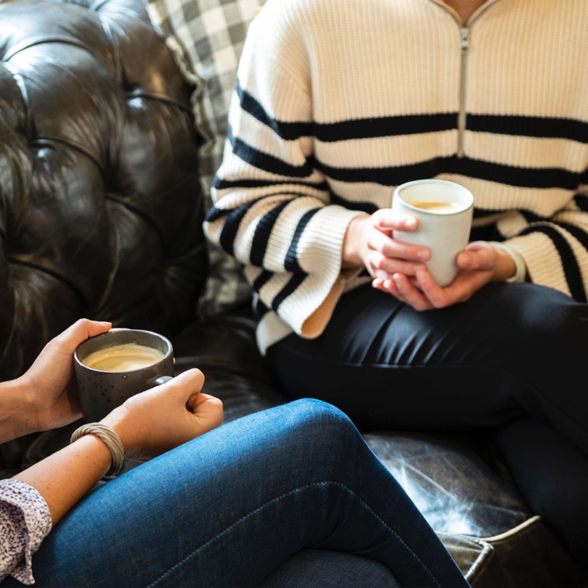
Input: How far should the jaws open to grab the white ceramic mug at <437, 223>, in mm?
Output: 93 millimetres
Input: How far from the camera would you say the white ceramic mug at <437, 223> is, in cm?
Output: 109.9 centimetres
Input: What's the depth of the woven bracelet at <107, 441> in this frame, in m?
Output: 0.904 metres
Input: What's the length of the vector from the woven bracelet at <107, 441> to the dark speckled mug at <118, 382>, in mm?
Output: 54 millimetres
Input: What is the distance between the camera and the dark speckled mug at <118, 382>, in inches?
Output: 35.8 inches
